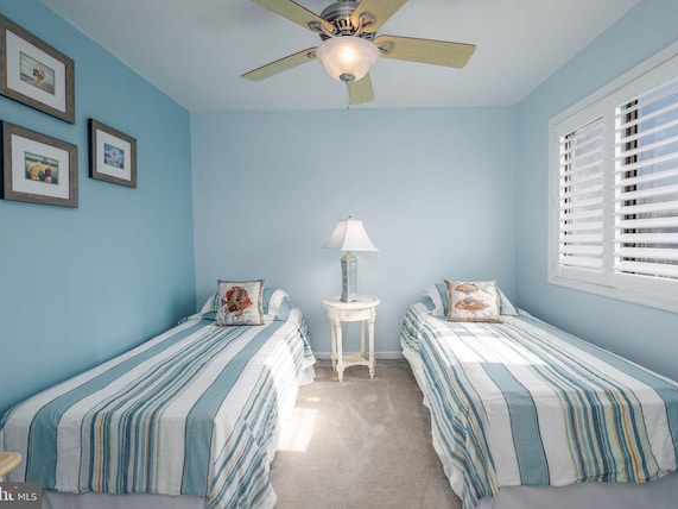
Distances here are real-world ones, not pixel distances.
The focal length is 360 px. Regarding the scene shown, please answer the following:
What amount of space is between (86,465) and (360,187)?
283 centimetres

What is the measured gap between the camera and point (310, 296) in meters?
3.55

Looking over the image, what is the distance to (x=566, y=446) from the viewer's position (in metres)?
1.41

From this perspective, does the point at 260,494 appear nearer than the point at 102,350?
Yes

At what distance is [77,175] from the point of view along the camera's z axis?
208 cm

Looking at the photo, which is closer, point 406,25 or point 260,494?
point 260,494

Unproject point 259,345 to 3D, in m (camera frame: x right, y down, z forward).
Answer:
(-0.52, 0.59, 2.34)

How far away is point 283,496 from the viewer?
1730mm

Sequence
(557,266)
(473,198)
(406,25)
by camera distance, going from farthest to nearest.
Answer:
1. (473,198)
2. (557,266)
3. (406,25)

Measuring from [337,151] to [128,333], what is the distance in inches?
92.0

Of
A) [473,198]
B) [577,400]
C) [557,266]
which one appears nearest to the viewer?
[577,400]

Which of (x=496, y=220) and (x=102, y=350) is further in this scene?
(x=496, y=220)

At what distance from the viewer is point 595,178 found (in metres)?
2.33

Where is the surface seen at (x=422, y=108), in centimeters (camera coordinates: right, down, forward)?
(79, -139, 343)

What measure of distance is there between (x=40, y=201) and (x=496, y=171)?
11.5ft

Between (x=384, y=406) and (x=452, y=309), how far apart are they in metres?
0.91

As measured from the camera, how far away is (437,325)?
8.82 ft

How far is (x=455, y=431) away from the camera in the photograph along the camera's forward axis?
1649mm

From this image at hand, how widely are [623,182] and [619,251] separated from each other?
40 centimetres

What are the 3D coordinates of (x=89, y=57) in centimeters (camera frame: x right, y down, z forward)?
(-152, -120, 218)

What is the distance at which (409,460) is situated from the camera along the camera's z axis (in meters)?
1.97

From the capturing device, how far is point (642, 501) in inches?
56.6

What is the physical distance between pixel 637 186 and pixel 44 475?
3219mm
